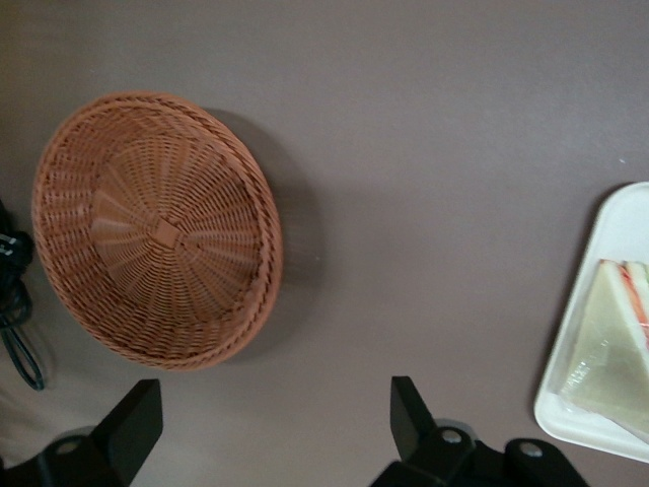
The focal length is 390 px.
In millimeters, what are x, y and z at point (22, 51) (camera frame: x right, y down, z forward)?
(-349, -226, 450)

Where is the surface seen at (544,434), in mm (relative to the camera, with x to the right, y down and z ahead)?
(232, 199, 418)

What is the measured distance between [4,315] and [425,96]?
1.962 feet

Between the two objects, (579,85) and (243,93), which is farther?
(243,93)

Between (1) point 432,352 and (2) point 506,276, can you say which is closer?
(2) point 506,276

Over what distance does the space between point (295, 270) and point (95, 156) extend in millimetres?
254

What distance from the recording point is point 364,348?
1.443ft

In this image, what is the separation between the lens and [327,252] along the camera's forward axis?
0.423 m

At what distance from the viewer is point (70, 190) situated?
439mm

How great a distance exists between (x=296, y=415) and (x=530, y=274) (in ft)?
1.025

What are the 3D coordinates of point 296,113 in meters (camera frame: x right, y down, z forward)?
(-0.031, -0.137, 0.397)

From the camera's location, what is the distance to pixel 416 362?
431 millimetres

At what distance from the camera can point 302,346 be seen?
457mm

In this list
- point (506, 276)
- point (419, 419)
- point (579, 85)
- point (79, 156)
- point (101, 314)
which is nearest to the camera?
point (419, 419)

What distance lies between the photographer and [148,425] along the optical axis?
135 mm

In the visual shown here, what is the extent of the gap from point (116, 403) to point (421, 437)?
56.1 cm

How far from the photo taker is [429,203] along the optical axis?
1.275 feet

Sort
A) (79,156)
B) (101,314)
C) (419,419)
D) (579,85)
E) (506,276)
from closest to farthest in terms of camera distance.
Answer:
1. (419,419)
2. (579,85)
3. (506,276)
4. (79,156)
5. (101,314)

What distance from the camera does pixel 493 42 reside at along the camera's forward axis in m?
0.346

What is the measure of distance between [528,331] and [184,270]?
375mm

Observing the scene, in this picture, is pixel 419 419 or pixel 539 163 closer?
pixel 419 419

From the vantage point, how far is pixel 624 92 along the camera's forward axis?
333 mm

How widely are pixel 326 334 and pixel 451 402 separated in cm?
15.7
